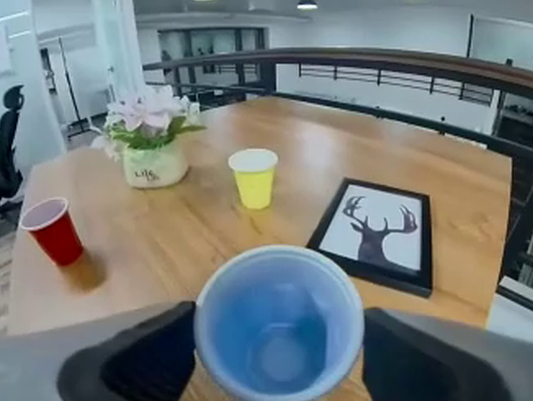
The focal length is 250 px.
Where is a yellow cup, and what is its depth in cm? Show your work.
Pixel: (252, 166)
Opposite edges: (253, 149), (253, 208)
Apparent size = 208 - 149 = 59 px
True size: about 9.3 cm
Distance = focal length * true size / apparent size = 250 * 9.3 / 59 = 39.4 cm
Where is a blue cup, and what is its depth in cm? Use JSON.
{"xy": [280, 315], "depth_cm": 10.9}
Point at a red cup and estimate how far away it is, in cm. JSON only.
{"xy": [44, 228], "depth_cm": 24.1}
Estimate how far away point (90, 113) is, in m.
3.936
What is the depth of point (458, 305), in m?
0.218
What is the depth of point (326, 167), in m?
0.505
